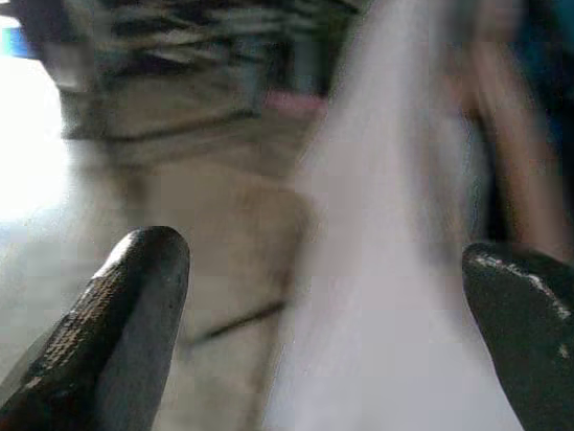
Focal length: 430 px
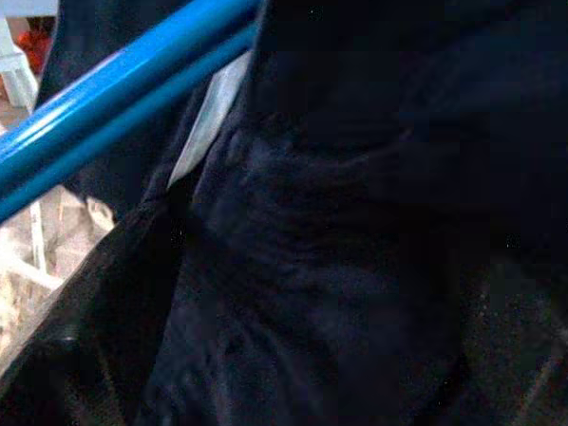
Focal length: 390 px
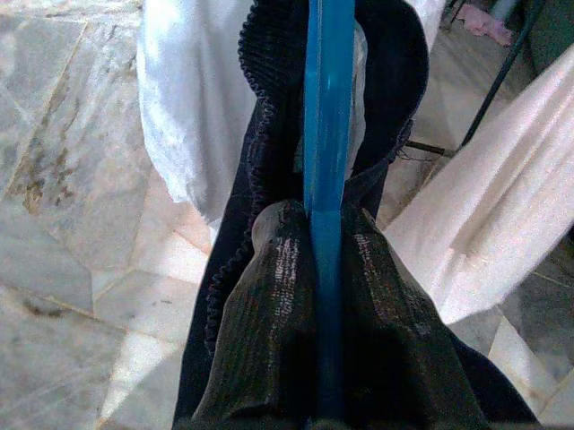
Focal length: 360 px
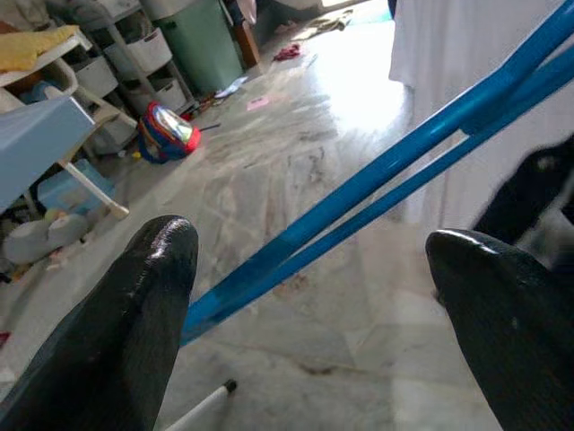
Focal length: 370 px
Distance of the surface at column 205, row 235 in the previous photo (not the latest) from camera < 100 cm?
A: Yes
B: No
A

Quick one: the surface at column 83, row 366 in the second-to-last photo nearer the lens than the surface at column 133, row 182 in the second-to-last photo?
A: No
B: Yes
B

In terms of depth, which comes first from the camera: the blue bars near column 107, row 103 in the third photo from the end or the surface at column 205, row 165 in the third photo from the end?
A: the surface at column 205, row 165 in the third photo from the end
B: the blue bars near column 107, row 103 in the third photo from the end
B

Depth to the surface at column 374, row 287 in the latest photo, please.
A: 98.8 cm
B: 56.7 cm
A

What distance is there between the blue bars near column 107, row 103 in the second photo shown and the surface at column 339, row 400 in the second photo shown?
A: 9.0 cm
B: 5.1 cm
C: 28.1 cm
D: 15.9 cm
A

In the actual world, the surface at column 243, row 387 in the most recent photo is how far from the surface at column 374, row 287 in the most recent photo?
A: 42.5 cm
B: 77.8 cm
A

